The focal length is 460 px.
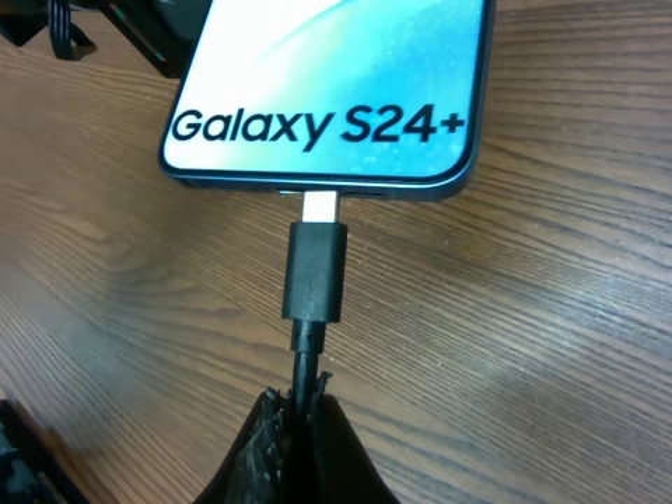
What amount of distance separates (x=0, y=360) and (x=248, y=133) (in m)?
0.529

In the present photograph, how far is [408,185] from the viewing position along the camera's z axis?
9.0 centimetres

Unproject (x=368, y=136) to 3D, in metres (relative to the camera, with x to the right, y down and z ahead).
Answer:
(0.007, -0.024, 0.096)

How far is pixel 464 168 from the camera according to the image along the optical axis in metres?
0.089

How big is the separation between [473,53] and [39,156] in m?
0.582

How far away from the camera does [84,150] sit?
47.9cm

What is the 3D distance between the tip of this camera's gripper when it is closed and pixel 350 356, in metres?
0.196

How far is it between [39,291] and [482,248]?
1.479 ft

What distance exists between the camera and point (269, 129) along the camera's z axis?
0.340 ft

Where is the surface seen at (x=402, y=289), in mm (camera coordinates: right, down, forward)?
(40, 23, 281)

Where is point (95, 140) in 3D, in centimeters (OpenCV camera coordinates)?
(-25.9, -12.0, 47.3)

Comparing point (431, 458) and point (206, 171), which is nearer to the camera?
point (206, 171)

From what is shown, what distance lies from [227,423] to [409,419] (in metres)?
0.134

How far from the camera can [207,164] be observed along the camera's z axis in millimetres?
106

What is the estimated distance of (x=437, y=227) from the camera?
279 millimetres

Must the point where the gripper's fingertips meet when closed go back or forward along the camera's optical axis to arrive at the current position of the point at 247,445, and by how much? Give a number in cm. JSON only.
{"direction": "back", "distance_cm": 2.7}

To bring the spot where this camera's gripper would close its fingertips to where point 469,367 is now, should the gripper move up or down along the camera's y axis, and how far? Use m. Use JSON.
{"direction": "down", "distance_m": 0.029}

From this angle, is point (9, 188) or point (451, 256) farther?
point (9, 188)

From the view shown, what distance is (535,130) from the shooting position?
26.4cm

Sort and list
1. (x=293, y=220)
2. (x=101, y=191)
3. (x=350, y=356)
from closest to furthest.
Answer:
(x=350, y=356) → (x=293, y=220) → (x=101, y=191)

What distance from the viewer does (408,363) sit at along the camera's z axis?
0.270 meters

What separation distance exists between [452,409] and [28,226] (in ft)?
1.651

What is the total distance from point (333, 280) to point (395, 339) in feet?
0.636

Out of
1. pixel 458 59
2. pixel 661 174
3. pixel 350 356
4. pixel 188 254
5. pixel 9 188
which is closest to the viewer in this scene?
pixel 458 59

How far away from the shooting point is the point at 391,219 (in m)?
0.294

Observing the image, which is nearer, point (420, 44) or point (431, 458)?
point (420, 44)

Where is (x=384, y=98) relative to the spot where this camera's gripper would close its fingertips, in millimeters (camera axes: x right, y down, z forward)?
(16, -67, 3)
